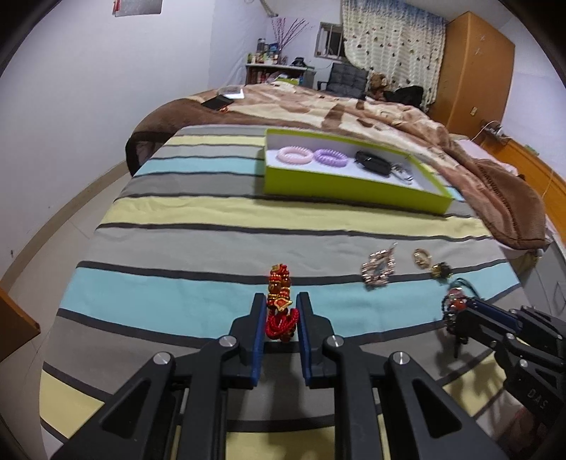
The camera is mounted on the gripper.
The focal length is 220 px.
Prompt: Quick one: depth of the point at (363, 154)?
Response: 12.9 inches

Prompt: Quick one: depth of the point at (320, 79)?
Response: 81.6 inches

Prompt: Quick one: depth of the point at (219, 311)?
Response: 5.3 inches

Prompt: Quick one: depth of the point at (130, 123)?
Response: 41.1 inches

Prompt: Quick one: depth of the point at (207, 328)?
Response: 5.0 inches

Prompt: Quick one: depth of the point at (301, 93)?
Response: 49.3 inches

